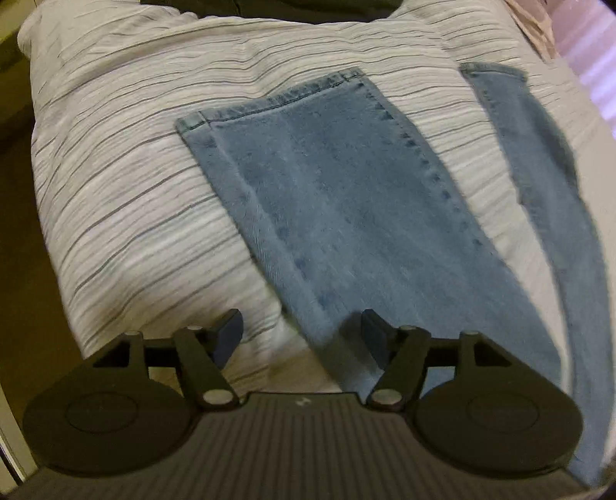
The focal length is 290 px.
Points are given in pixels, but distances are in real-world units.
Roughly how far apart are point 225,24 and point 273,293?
23.1 centimetres

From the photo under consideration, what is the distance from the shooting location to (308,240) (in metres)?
0.143

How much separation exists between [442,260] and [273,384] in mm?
114

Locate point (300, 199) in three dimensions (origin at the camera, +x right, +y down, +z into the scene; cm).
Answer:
(-0.2, -2.7, 14.9)

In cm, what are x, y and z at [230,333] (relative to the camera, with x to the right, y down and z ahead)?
(-2.8, 3.1, 10.6)

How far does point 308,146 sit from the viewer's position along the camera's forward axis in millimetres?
161

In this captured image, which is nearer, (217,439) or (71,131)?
(217,439)

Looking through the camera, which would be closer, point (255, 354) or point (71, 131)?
point (255, 354)

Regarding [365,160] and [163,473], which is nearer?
[163,473]

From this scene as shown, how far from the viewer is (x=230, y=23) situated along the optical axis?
19.0 centimetres

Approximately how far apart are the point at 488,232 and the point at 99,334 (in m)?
0.238

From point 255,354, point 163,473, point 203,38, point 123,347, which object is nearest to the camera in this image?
point 163,473

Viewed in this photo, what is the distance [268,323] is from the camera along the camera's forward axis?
0.128 metres

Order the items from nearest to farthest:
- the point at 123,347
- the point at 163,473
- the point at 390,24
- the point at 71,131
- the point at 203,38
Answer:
the point at 163,473 → the point at 123,347 → the point at 71,131 → the point at 203,38 → the point at 390,24

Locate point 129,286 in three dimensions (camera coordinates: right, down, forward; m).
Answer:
(-0.081, 0.016, 0.118)

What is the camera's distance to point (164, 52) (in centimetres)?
17.4

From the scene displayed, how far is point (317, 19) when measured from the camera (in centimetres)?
21.2

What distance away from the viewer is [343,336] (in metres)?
0.132

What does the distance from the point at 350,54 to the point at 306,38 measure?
0.040 meters

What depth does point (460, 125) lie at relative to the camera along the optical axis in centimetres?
19.0

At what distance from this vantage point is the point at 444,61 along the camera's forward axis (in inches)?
8.49

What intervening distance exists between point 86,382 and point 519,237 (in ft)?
0.838

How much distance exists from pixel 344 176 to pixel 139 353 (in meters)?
0.133
